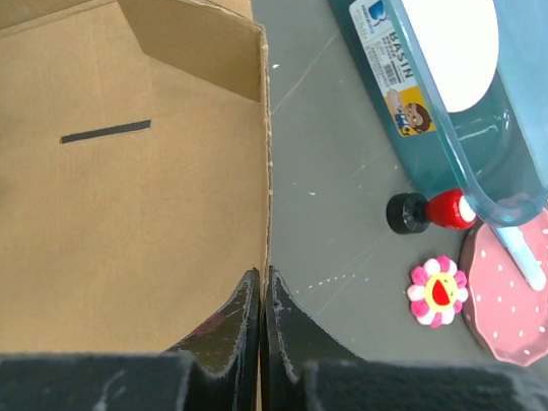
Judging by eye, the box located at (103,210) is 8 inches from the camera.
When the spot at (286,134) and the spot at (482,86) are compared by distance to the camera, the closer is the spot at (286,134).
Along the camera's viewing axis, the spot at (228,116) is 7 inches out.
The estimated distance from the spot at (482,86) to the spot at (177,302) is 16 inches.
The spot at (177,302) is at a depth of 7 inches.
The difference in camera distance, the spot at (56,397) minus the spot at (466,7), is -16 inches.
